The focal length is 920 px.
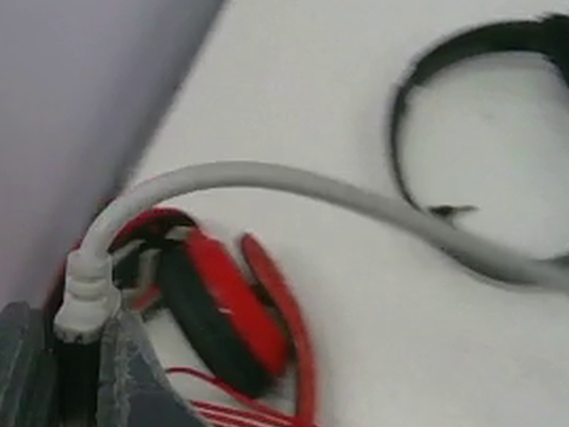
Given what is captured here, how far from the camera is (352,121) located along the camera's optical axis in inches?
22.71

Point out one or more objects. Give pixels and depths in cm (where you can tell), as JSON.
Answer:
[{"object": "cable", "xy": [318, 193]}, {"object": "red-and-black headphones", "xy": [231, 309], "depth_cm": 44.9}]

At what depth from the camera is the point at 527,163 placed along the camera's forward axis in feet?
1.771

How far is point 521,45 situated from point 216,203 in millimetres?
196

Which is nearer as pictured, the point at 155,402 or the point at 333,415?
the point at 155,402

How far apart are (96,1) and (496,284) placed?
11.27 inches

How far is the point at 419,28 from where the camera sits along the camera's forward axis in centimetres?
59.8

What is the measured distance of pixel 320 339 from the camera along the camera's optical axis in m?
0.517

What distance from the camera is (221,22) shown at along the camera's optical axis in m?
0.635

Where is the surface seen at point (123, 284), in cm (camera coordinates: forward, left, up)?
(49.8, 8.9, -3.9)

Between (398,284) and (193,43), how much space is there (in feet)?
0.772

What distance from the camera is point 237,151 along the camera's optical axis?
1.918 feet

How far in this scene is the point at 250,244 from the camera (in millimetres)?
483

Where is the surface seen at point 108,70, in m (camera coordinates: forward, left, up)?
(0.591, 0.115, 0.094)

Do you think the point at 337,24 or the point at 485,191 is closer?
the point at 485,191

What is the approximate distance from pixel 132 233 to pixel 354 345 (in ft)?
0.444

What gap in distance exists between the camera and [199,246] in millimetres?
473

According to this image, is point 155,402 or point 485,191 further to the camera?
point 485,191
